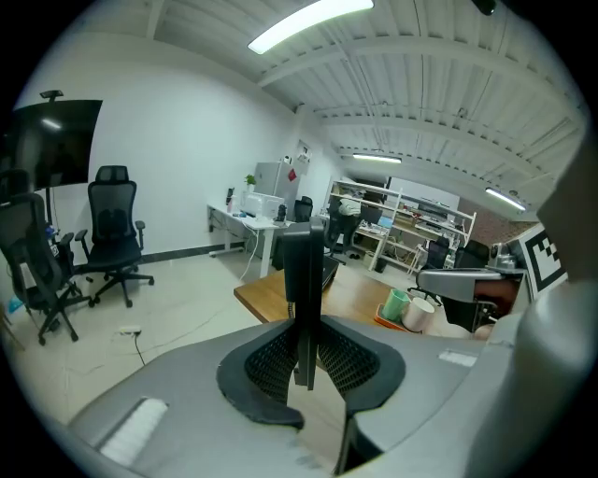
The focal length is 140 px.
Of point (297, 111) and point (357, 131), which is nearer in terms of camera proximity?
point (297, 111)

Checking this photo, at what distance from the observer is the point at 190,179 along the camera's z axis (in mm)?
1325

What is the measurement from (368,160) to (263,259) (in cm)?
395.8

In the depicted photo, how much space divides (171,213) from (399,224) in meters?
4.081

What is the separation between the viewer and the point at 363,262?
2.875m

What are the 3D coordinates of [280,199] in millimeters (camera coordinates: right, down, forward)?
(-208, -458, 1454)

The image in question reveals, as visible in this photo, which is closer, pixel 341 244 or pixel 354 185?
pixel 341 244

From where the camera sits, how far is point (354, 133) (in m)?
2.489

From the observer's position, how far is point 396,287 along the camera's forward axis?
2.077 meters

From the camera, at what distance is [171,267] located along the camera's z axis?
129.6 centimetres

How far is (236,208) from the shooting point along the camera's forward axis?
153.4 cm

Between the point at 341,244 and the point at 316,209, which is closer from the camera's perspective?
the point at 341,244

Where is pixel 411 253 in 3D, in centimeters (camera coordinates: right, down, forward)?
(253.7, 25.7, 272.9)

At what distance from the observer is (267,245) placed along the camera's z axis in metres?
1.405

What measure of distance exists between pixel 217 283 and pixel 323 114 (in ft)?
10.774

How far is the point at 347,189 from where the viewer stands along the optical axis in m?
3.973

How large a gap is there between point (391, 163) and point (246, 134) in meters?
3.580
